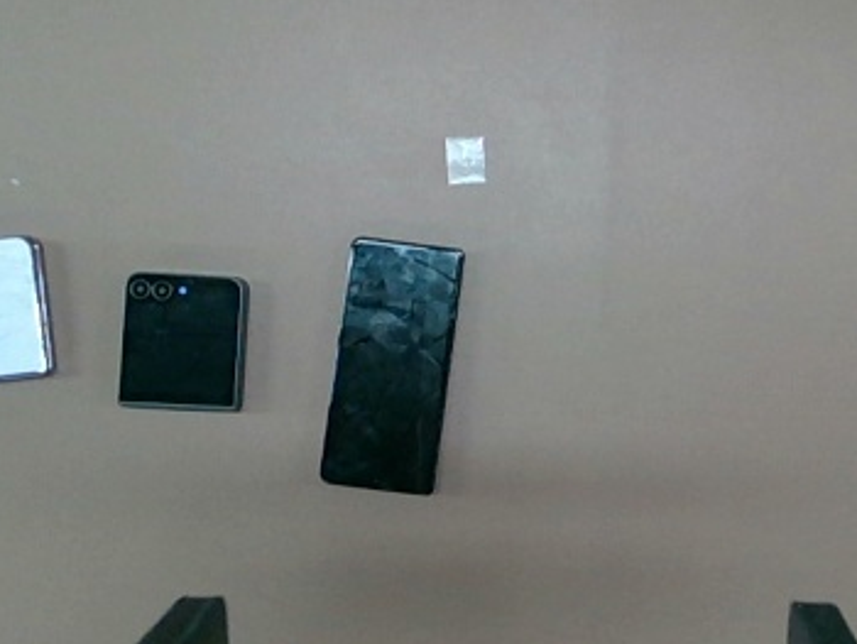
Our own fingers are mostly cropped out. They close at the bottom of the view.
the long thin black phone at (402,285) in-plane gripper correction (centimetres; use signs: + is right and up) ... [-9.7, 1.1]
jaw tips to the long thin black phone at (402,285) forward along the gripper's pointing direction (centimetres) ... 43.9
